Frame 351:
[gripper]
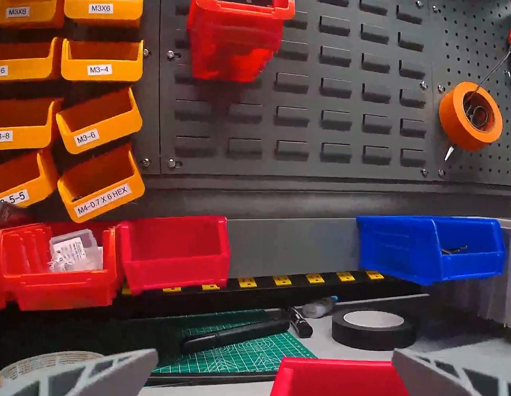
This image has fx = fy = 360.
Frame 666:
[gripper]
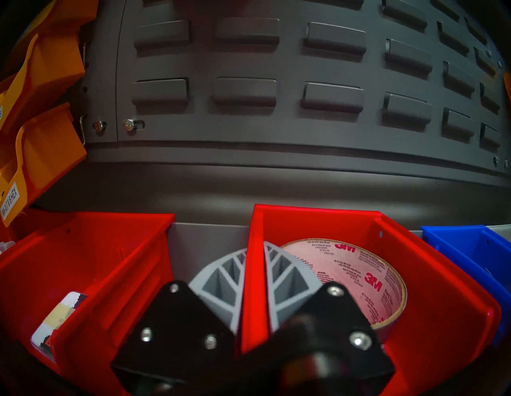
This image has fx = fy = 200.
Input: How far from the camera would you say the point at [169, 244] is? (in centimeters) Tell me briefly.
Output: Estimated at 16.0 centimeters.
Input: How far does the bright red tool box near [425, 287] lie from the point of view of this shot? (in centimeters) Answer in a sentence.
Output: It's 9.8 centimeters away.
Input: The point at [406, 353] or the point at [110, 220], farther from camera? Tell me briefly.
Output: the point at [110, 220]
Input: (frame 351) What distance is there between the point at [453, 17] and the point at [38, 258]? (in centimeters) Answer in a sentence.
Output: I'd say 77.2 centimeters.
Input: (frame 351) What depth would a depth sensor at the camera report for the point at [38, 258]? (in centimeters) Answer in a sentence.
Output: The depth is 34.8 centimeters.
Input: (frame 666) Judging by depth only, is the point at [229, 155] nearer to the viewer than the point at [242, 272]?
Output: No
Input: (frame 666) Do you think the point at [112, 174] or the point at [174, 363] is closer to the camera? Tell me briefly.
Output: The point at [174, 363], I think.
